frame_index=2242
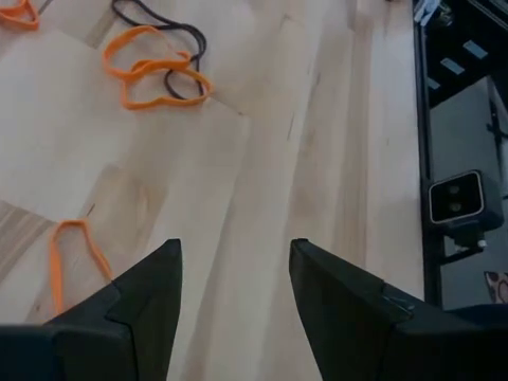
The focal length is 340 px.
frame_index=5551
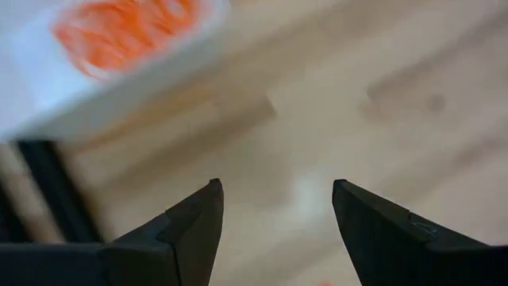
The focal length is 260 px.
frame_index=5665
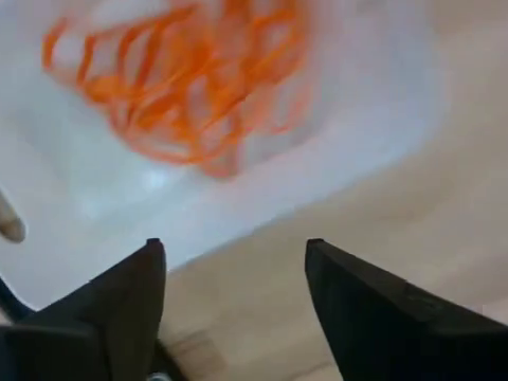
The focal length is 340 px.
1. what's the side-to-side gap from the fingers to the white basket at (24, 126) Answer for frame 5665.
Left 12.4 cm.
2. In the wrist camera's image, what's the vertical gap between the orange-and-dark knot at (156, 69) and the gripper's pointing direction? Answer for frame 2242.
Up 5.6 cm.
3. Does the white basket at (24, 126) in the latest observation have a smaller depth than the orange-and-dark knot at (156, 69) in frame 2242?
Yes.
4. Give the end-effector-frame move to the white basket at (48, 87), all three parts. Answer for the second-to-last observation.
Left 21.2 cm, up 2.4 cm and forward 15.3 cm.
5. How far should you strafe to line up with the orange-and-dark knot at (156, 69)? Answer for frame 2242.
Left 4.9 cm.
